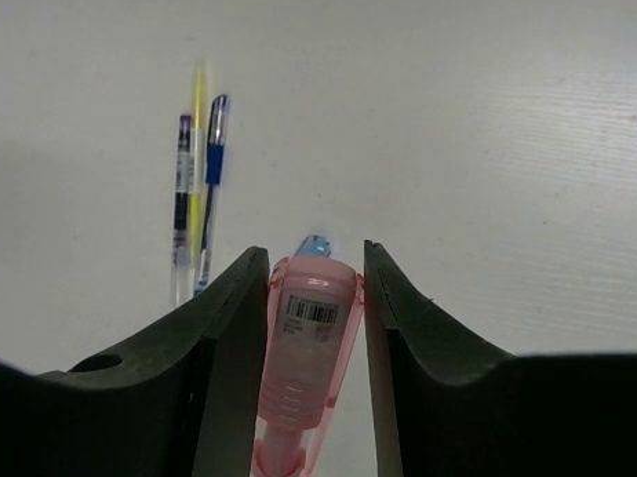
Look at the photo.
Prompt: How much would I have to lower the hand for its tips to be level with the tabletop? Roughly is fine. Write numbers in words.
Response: Eight inches.

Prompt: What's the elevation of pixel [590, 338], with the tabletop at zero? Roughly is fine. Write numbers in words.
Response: Zero inches.

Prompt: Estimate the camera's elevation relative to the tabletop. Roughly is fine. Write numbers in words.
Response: Fourteen inches.

